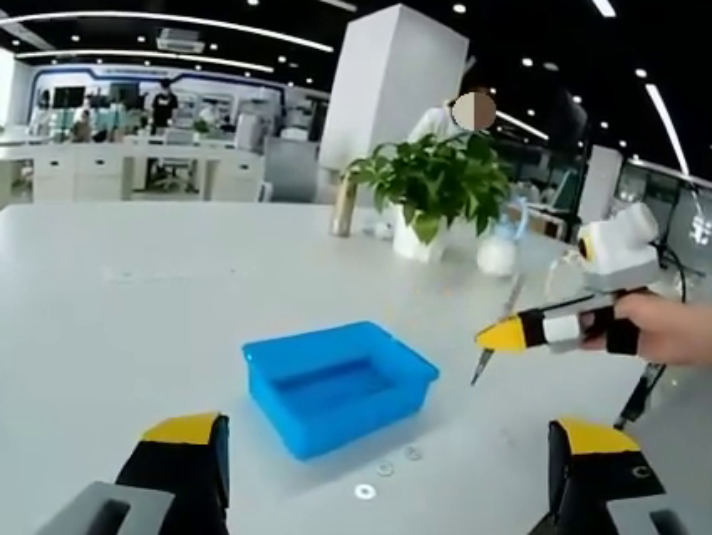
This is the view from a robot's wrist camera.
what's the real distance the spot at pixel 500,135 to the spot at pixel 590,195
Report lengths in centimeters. 192.5
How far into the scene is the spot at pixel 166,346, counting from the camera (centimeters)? 38.4
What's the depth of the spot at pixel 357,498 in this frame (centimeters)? 24.6
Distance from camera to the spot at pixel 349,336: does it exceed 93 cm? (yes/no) no
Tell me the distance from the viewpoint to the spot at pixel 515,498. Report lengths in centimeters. 24.8
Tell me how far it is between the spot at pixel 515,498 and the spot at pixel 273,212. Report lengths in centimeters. 103.1
